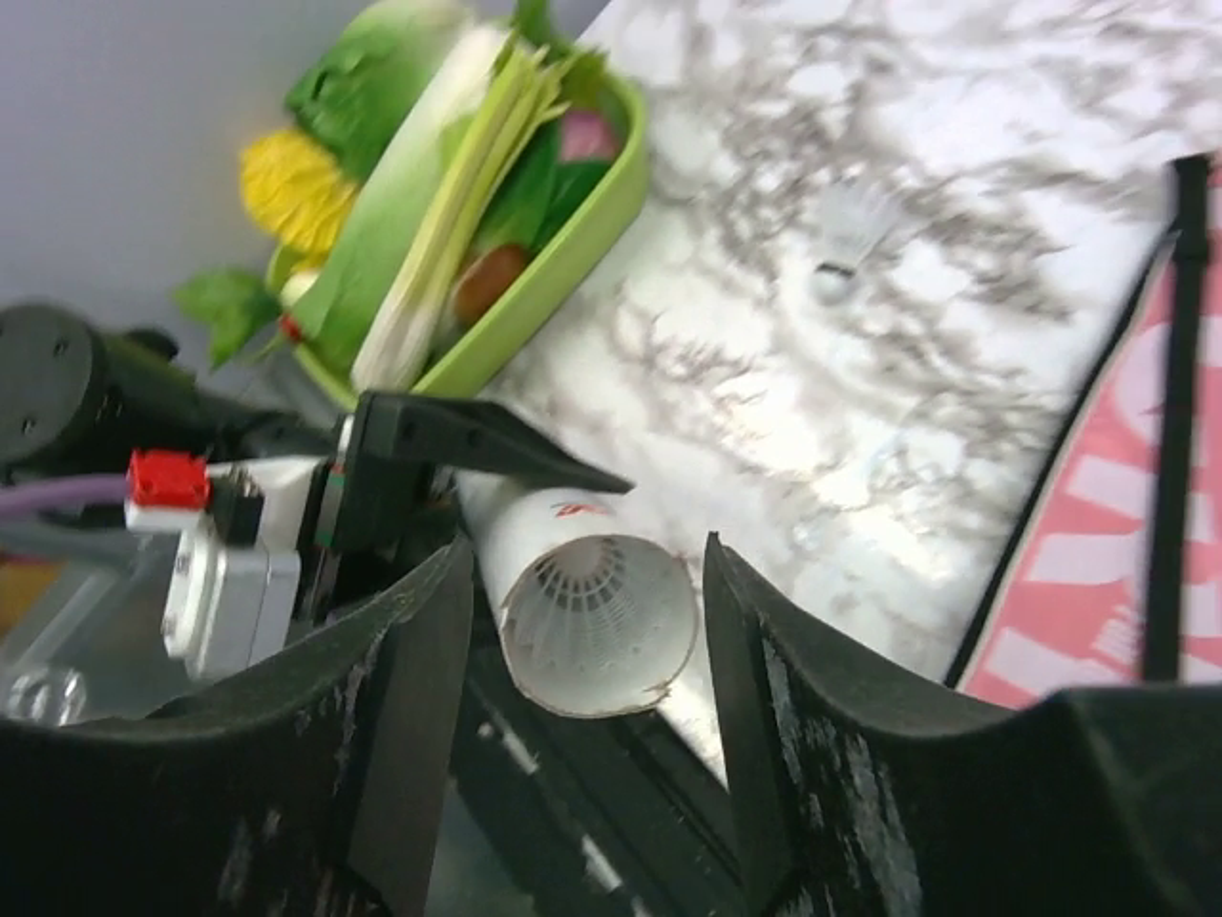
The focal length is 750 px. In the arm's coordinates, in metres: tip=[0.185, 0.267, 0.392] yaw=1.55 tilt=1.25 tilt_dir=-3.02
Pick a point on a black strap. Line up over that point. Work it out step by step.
Black strap: at (1169, 520)
Where the gripper would land: (847, 680)
Gap right in the image ≈ 0.185 m
Gap up in the image ≈ 0.076 m
Image right, in the arm's axes = (cos(yaw), sin(yaw)) = (cos(1.55), sin(1.55)) = (0.021, 1.000)
Image up, in the arm's axes = (-sin(yaw), cos(yaw)) = (-1.000, 0.021)
Move = gap right × image right + gap up × image up = 0.185 × (0.021, 1.000) + 0.076 × (-1.000, 0.021) = (-0.072, 0.187) m
New position = tip + move = (0.185, 0.267) + (-0.072, 0.187) = (0.113, 0.454) m
Distance to move = √((-0.072)² + 0.187²) = 0.200 m
Lined up before moving (within 0.02 m)? 0.200 ≥ 0.02, so no
